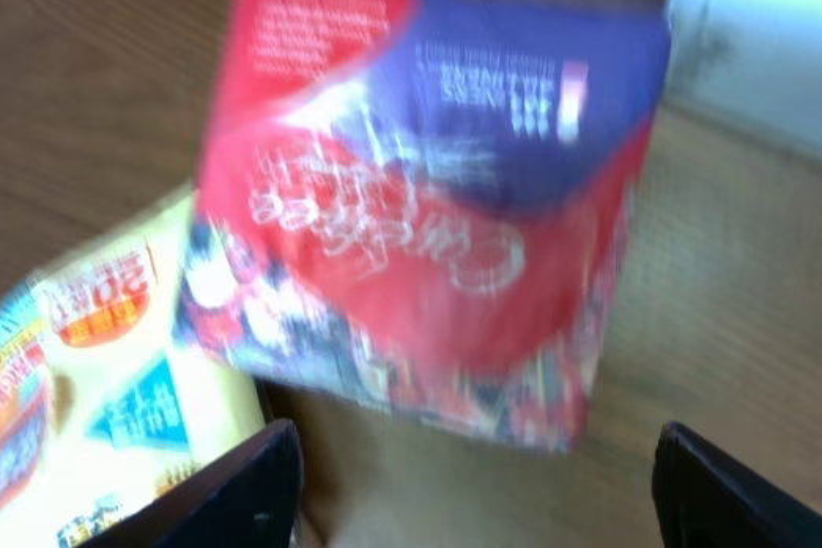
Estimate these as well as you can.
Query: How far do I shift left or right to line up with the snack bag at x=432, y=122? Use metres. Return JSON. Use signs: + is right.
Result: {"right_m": -0.011}
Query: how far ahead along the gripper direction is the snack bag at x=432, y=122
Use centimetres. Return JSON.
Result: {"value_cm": 5.9}
